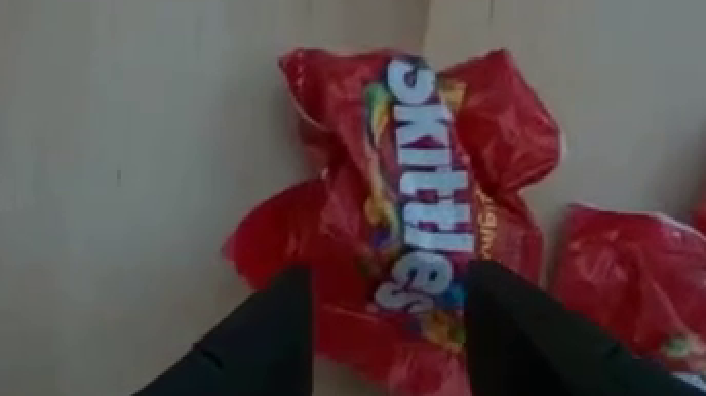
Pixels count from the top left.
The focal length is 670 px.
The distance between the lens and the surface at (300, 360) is eighty-four millimetres.
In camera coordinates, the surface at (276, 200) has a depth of one hundred twenty-three millimetres.
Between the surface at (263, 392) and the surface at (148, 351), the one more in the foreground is the surface at (263, 392).
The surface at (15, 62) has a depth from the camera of one hundred thirty-two millimetres.
